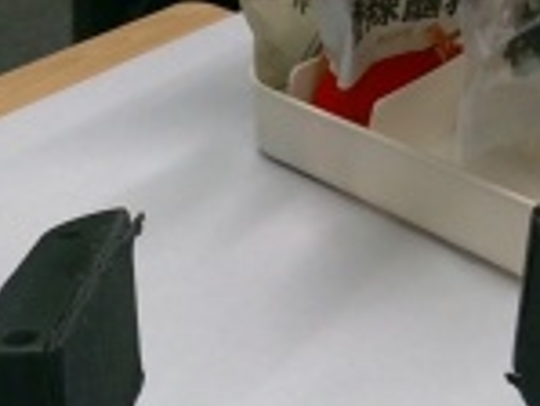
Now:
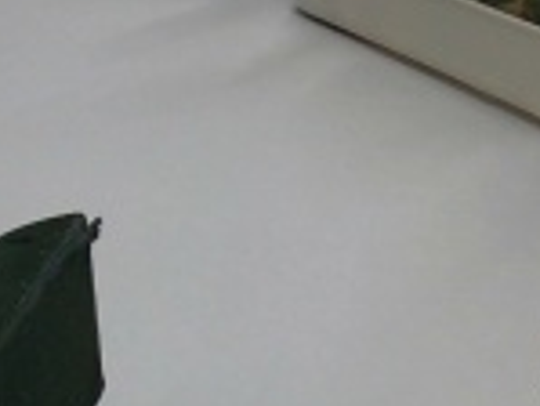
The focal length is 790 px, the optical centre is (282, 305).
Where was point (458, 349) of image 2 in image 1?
out of view
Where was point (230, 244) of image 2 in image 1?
out of view
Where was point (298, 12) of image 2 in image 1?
[264, 156]
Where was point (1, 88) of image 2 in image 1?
out of view
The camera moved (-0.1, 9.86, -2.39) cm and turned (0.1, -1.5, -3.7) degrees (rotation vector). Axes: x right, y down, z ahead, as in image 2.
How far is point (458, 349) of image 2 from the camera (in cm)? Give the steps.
In image 1: out of view, so can't triangulate
Depth ≈ 29.3 cm
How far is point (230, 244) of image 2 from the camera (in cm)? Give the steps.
In image 1: out of view, so can't triangulate
Depth ≈ 32.2 cm
